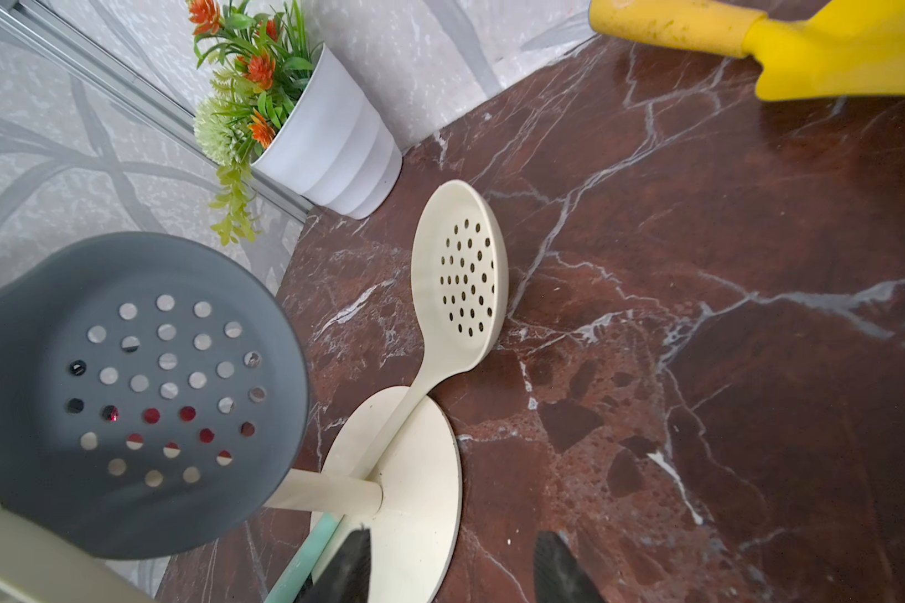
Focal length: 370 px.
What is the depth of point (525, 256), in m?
0.238
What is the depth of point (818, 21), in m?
0.164
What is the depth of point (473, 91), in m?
0.377
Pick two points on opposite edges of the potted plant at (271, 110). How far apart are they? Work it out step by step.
Real span ~ 16.7 cm
Opposite edges: (194, 125), (363, 94)
Span in the image = sqrt((363 - 194)**2 + (125 - 94)**2) = 172 px
